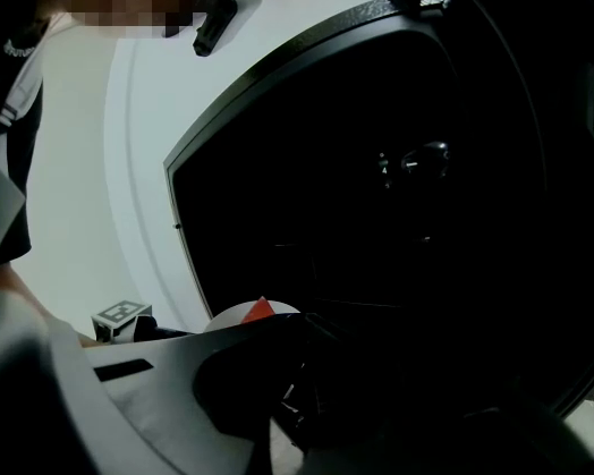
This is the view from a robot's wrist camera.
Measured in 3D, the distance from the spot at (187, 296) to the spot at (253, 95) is 704mm.
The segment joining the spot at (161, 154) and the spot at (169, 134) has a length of 86mm.
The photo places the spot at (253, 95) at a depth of 105mm.
